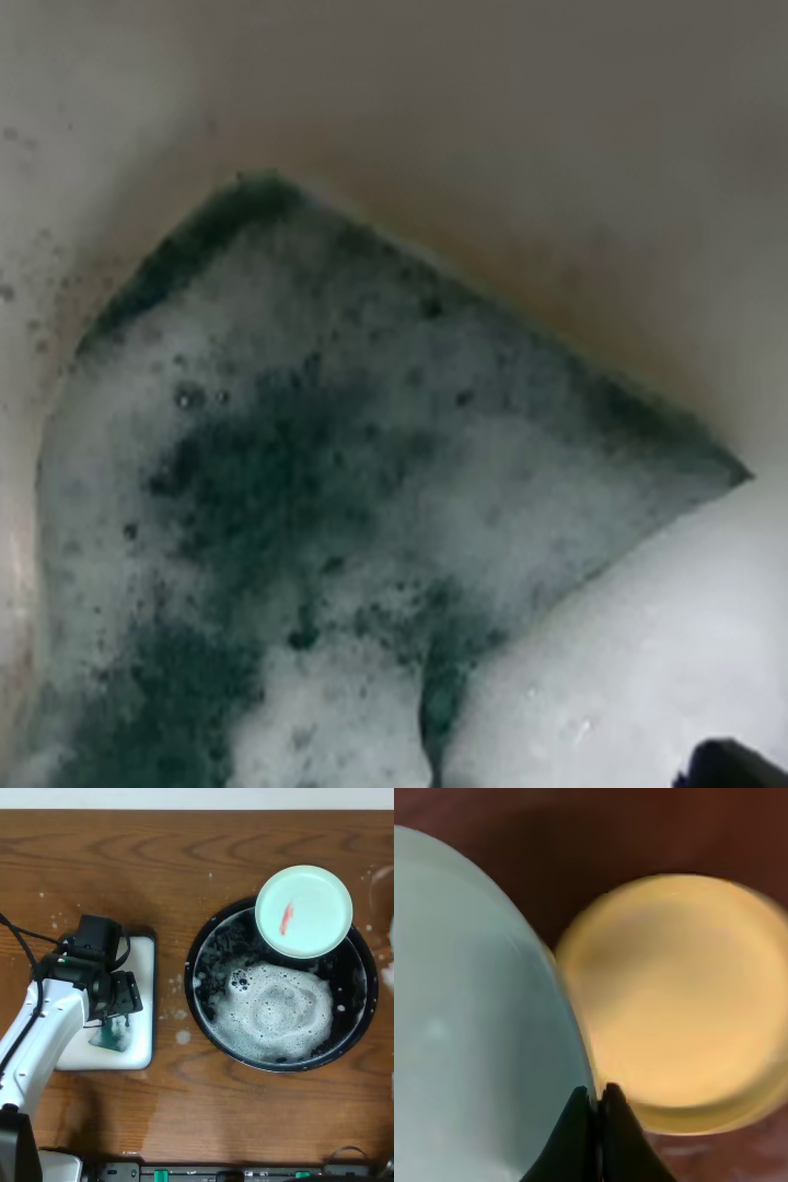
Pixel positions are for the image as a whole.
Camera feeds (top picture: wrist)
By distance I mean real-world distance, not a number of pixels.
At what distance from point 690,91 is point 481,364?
45mm

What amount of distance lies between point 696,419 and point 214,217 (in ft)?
0.236

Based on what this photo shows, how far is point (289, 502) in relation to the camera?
0.138m

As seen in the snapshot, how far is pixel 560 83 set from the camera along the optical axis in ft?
0.495

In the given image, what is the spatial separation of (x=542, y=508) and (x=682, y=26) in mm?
65

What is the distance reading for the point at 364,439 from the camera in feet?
0.458

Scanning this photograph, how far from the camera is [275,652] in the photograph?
142mm

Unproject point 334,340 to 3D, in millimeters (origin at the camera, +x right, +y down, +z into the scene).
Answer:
(-8, -6, 137)

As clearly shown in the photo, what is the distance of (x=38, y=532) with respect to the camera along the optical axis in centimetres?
13.9

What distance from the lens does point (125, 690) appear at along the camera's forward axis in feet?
0.460

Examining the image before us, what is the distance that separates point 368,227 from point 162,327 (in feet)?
0.094

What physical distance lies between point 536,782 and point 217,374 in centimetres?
8.0

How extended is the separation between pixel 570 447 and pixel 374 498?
0.026m

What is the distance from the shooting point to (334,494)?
0.140m

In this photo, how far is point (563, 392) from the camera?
0.147 meters

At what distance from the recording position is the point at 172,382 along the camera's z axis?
0.438 ft

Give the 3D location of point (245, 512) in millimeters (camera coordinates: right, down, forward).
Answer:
(-19, 15, 137)

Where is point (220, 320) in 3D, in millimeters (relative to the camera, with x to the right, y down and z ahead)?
(-21, -9, 134)
